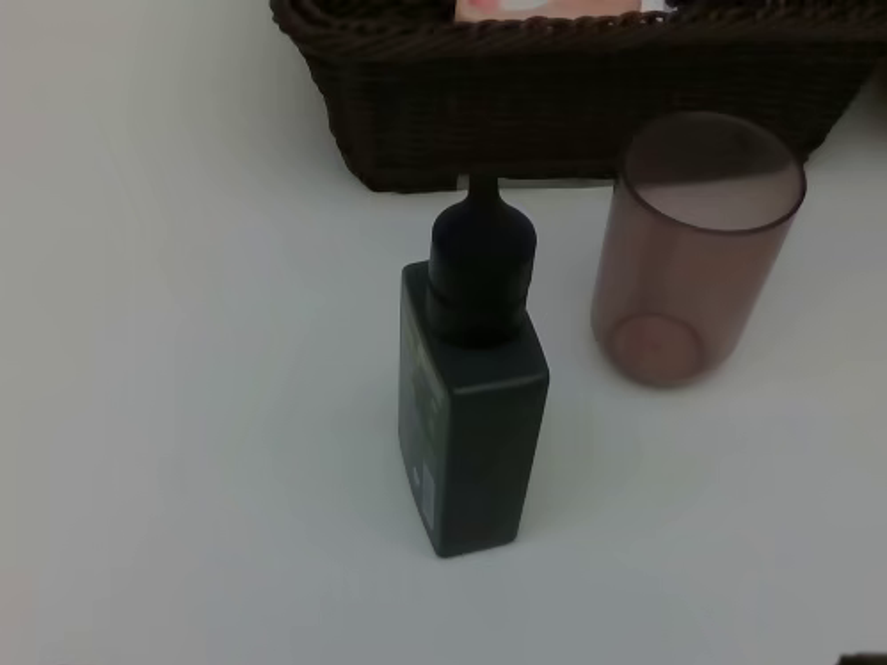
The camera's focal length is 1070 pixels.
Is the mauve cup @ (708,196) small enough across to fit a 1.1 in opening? Nope.
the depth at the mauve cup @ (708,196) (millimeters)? 414 mm.
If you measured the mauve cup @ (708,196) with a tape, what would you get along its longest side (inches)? 4.4 in.
